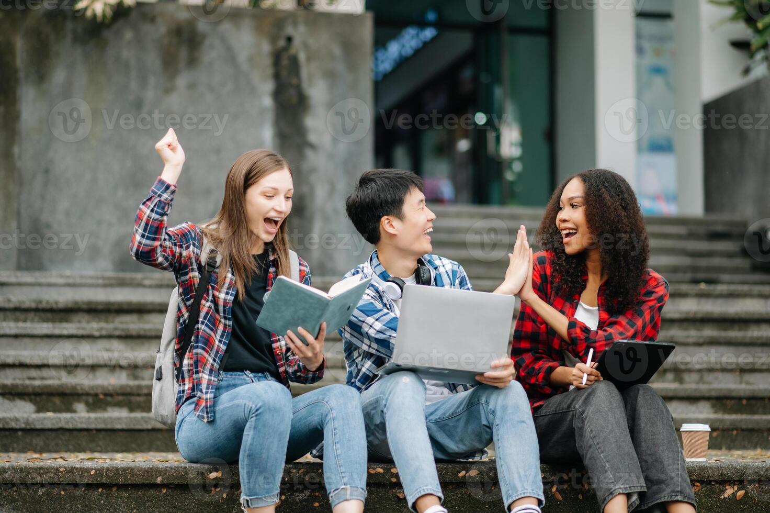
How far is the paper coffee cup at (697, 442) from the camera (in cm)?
605.9
